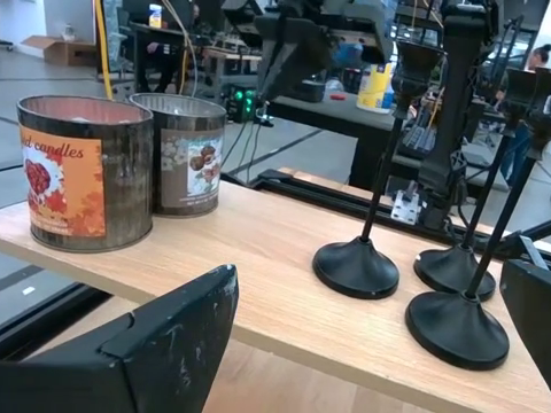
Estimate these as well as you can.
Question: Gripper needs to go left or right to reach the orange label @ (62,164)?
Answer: Left.

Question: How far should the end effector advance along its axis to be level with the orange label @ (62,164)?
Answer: About 116 millimetres.

